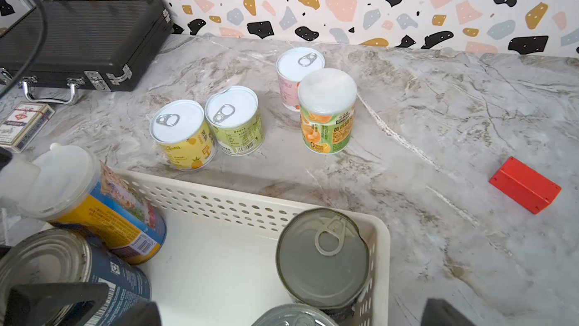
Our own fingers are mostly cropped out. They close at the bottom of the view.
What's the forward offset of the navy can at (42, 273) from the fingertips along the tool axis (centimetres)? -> 10.2 centimetres.
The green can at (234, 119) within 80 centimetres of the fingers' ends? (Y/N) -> Y.
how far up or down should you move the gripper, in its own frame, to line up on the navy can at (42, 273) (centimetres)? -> Down 9.8 centimetres.
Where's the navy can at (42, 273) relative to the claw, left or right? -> Left.
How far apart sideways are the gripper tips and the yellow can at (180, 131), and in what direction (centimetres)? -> Left 15.3 centimetres.
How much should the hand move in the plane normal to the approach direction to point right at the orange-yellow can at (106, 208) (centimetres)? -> Left 17.6 centimetres, down 7.1 centimetres.
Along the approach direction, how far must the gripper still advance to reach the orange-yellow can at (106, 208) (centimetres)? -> 14.9 centimetres.
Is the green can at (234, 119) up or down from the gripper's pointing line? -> Down.
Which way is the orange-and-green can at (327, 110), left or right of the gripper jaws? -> Right.
